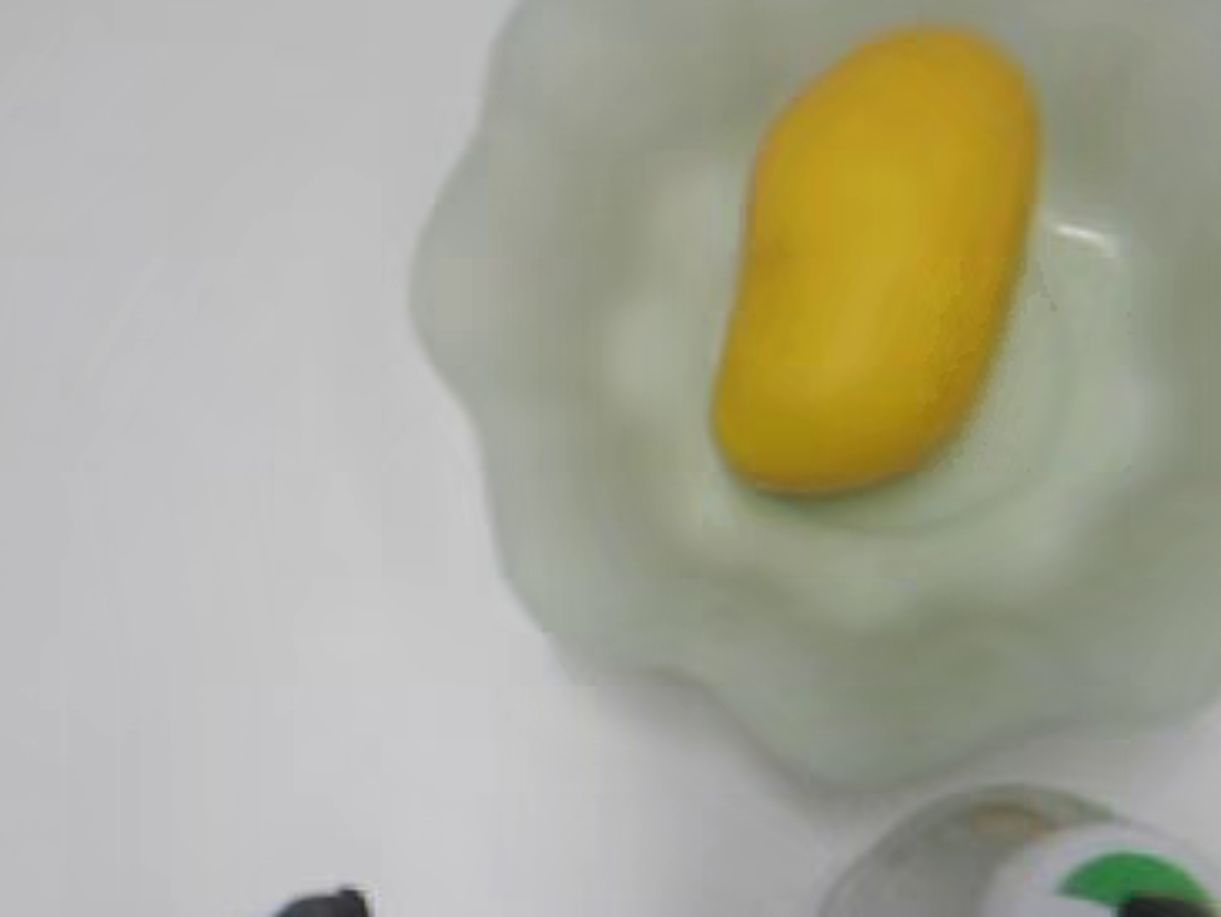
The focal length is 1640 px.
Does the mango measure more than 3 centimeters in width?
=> Yep.
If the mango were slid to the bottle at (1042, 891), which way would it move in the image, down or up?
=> Down.
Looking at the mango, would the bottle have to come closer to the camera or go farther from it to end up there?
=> Farther.
